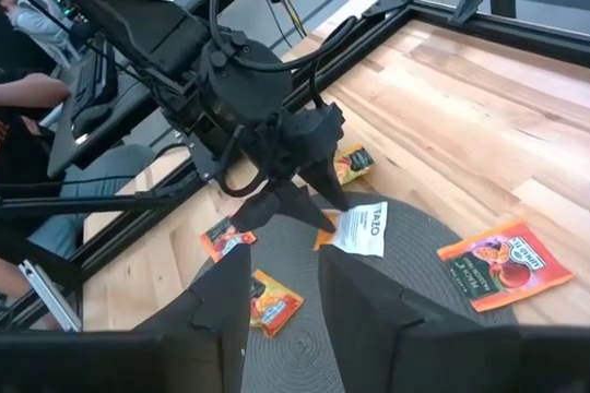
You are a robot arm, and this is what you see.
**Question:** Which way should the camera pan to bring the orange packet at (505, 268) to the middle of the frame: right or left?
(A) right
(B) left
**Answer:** (A) right

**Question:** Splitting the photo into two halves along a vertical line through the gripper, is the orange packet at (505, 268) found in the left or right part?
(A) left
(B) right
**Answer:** (B) right

